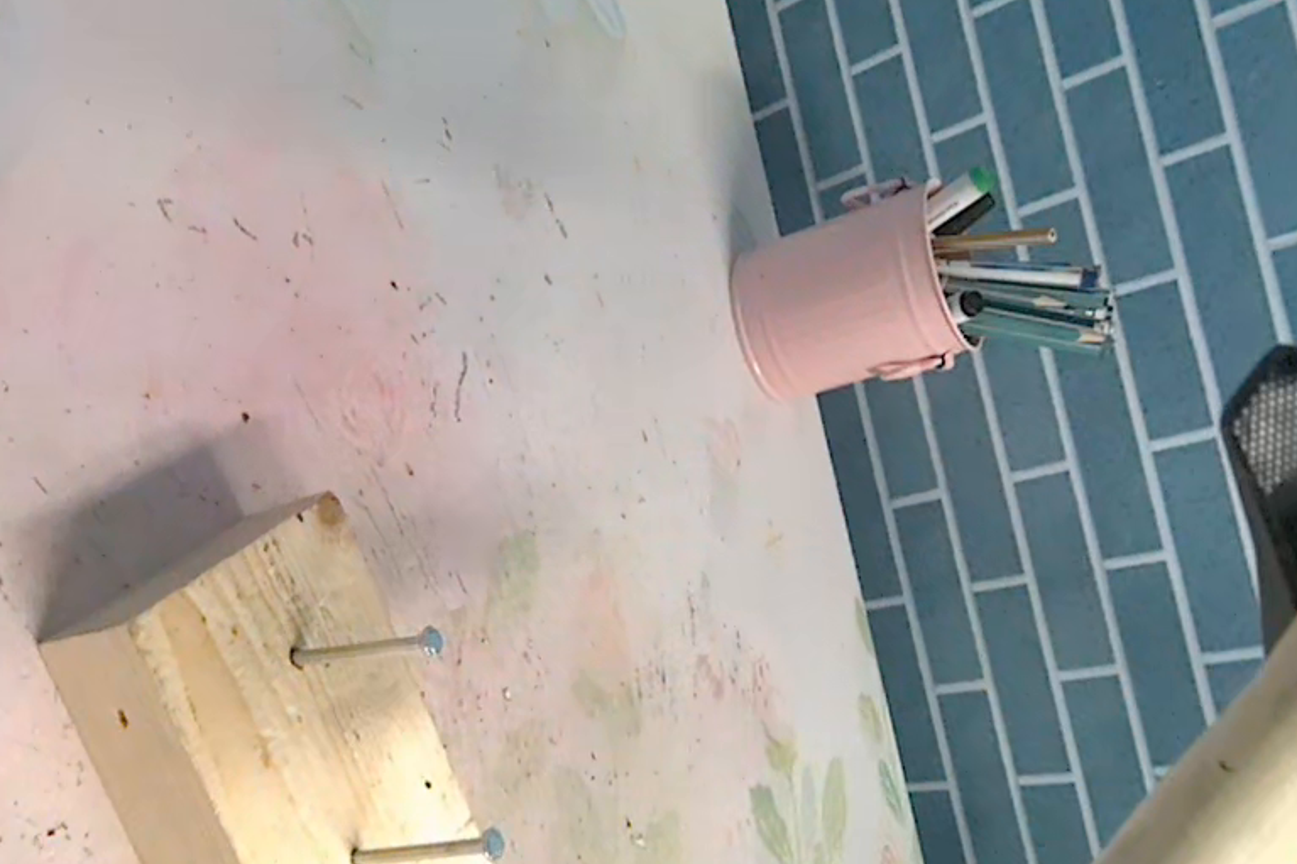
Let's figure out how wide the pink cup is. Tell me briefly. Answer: Somewhere near 11.1 centimeters.
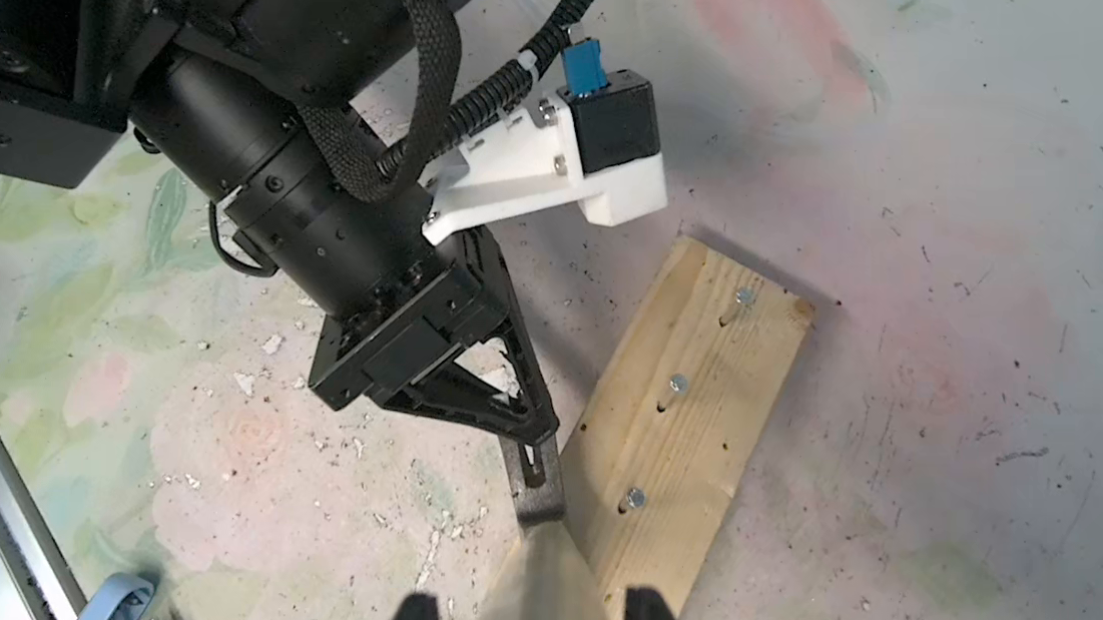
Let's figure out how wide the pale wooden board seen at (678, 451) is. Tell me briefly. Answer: Somewhere near 7.8 centimeters.
